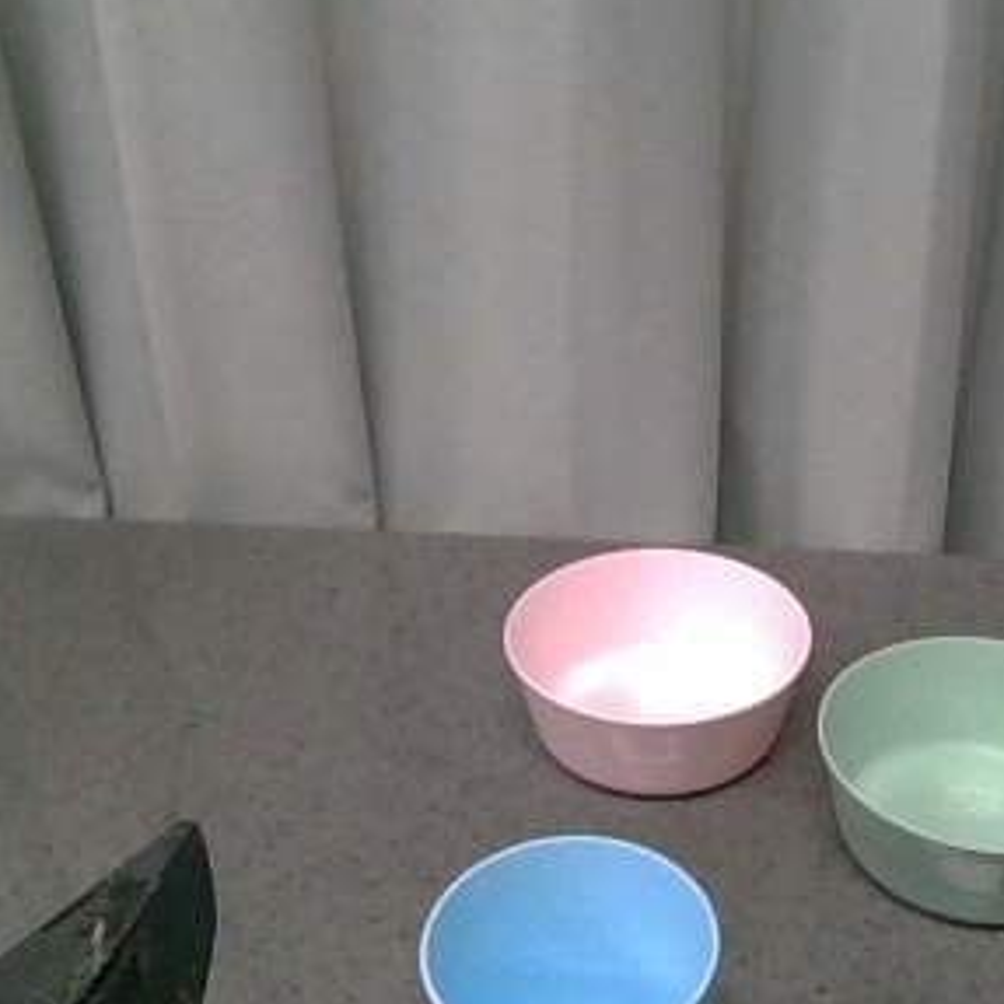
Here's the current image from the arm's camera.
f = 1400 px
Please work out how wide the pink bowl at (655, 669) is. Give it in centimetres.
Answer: 11.3 centimetres.
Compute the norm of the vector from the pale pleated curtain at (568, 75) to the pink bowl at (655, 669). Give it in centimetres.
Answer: 25.0 centimetres.
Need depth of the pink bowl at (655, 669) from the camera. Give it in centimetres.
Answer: 60.0 centimetres.
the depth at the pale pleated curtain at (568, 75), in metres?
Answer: 0.567 metres.
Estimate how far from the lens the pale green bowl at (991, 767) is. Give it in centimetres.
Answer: 54.0 centimetres.
